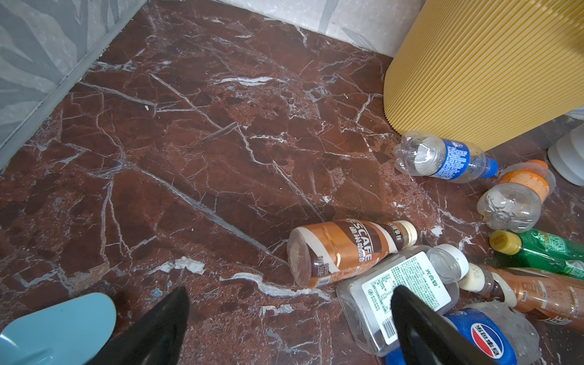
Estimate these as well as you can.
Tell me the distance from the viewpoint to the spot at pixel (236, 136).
30.0 cm.
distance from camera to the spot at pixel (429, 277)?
23.0 cm.
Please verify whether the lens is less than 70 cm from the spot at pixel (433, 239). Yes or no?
Yes.
